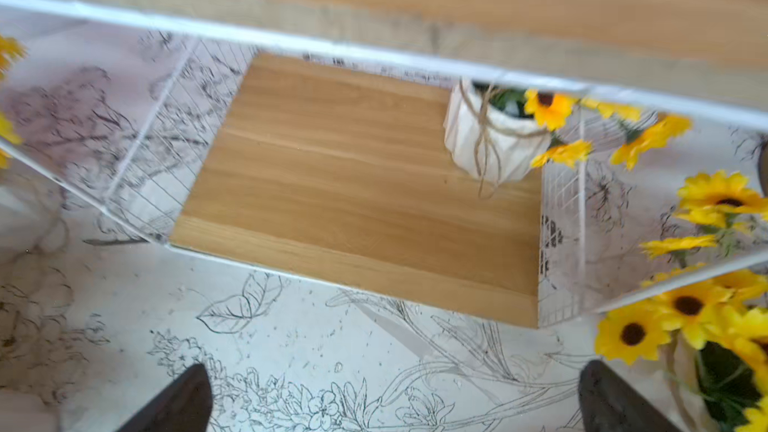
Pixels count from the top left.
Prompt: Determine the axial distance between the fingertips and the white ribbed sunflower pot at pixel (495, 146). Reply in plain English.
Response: The approach depth from the fingertips to the white ribbed sunflower pot at pixel (495, 146) is about 19.6 cm.

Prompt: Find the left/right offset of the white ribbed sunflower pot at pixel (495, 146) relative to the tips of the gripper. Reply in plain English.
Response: Seen from the wrist camera, the white ribbed sunflower pot at pixel (495, 146) is offset from the fingertips by 7.2 cm right.

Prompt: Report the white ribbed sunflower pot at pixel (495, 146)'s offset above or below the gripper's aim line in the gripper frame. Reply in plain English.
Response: For the arm to point straight at the white ribbed sunflower pot at pixel (495, 146), its up/down shift in the gripper's frame is 2.1 cm down.

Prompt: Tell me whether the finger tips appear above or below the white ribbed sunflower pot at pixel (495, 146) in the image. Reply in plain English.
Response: The finger tips appear below the white ribbed sunflower pot at pixel (495, 146) in the image.

